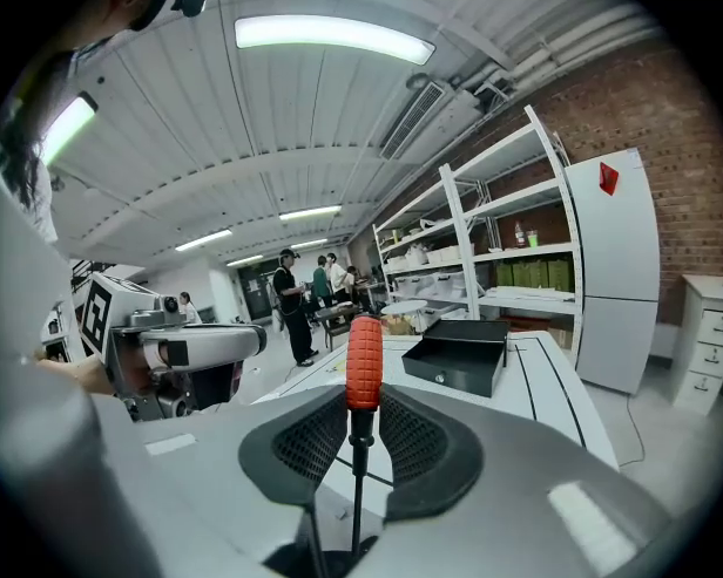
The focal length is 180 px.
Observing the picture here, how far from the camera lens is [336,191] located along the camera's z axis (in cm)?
345.5

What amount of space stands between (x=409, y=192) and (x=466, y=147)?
1475 millimetres

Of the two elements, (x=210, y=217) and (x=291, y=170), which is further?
(x=210, y=217)

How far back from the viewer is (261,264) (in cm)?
534.7

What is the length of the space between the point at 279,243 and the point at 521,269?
594.9cm

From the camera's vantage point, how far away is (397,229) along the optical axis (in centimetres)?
361.8

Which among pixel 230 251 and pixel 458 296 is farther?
pixel 230 251

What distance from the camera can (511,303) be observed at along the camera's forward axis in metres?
1.256

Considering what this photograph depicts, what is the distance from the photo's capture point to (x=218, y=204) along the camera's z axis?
248.7 centimetres

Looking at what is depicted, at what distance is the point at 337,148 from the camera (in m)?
2.105

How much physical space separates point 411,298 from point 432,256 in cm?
81.8

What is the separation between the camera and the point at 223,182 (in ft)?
5.823

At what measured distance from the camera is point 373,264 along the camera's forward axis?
4888 mm

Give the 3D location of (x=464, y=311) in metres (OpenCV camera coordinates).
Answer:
(1.280, 0.271, 2.020)

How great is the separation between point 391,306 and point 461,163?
6.978 feet

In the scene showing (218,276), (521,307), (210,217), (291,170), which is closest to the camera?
(521,307)

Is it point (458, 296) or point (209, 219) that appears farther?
point (209, 219)

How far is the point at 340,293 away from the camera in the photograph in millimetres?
4085

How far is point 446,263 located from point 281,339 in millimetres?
3944

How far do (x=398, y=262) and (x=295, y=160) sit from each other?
2121 mm

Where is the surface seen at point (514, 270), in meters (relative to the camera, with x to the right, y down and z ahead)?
(1.421, -0.188, 1.347)

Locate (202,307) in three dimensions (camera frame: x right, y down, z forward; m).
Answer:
(-4.578, 0.496, 4.106)

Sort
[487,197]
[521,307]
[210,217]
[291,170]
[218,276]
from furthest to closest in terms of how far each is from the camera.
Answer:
[218,276] > [210,217] > [291,170] > [487,197] > [521,307]
